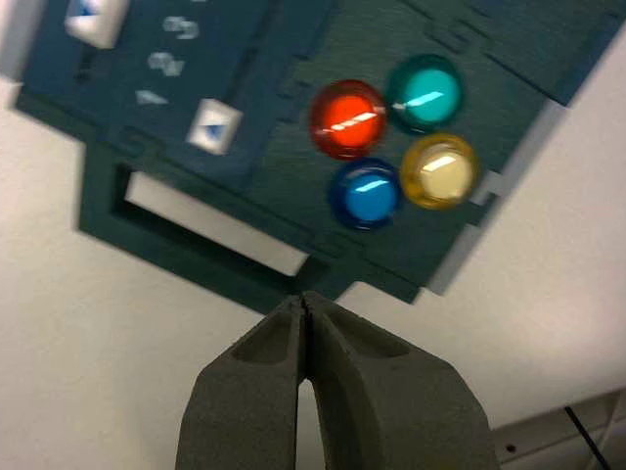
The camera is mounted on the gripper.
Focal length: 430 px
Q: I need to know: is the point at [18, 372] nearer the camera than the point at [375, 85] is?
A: no
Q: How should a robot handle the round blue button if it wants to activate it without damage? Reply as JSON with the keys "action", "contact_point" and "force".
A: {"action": "press straight down with closed fingertips, then release", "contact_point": "centre of the button's top", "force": "gentle"}
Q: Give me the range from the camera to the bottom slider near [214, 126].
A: Around 6.8 inches.
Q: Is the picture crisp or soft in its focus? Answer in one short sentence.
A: The picture is somewhat soft and blurry, with little fine detail visible.
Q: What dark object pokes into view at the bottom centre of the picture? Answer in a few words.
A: The gripper's fingers
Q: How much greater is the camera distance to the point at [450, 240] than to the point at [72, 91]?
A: The point at [450, 240] is farther by 1.7 inches.
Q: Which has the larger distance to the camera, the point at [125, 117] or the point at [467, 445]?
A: The point at [125, 117] is further away.
